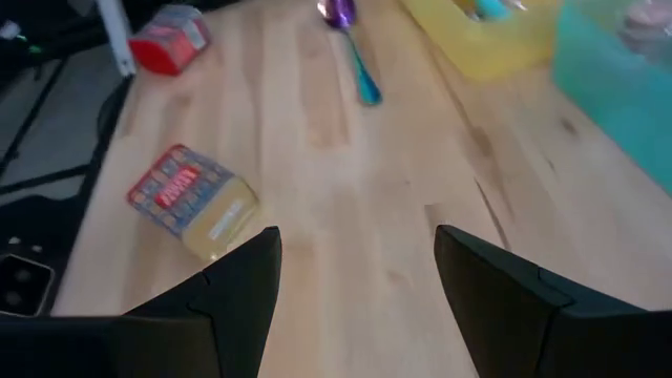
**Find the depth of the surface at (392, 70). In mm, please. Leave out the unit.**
354

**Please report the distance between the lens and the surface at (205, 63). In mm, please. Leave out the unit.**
443

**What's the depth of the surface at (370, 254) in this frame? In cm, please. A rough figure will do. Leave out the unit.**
25

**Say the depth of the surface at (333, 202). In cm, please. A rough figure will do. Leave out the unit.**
28

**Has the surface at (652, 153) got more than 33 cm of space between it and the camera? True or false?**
false

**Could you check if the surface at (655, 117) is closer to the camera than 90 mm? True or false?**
false

